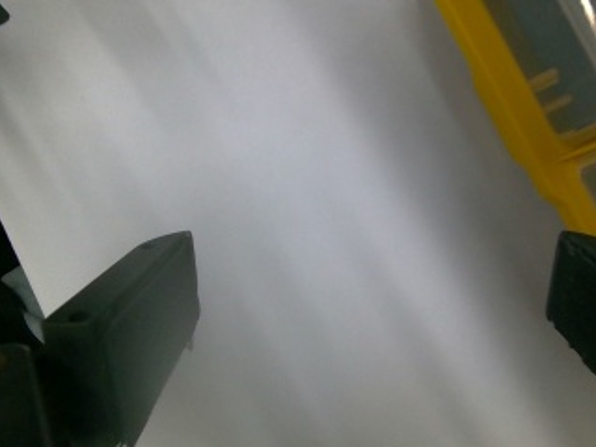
From where this photo was taken, how far away is point column 427, row 125, in cm? Roughly is fine. Say it as you would aloud. -> twenty-three centimetres
If I drew a straight line from point column 179, row 202 to point column 257, row 364, how long would it be, in cm? Roughly is fine. Say it as you would aloud. -> ten centimetres
Quick one: depth of point column 585, row 53, in cm? Roughly is fine. Say it as you would aloud. -> fifteen centimetres
